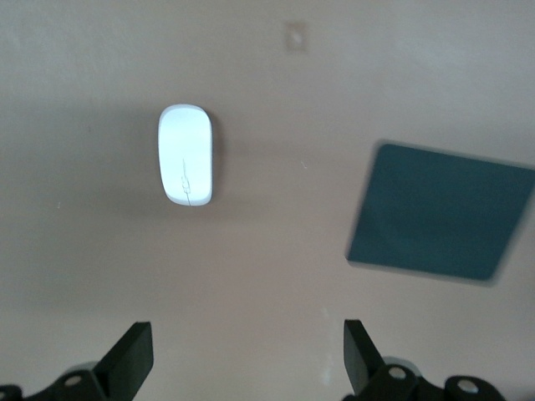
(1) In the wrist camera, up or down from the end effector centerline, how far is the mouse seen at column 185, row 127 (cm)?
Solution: up: 13.0 cm
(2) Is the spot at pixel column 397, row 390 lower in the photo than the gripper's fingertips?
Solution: yes
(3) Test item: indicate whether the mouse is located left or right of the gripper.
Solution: left
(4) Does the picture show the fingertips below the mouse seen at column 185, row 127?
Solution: yes
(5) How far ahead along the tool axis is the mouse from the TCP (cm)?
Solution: 20.6 cm
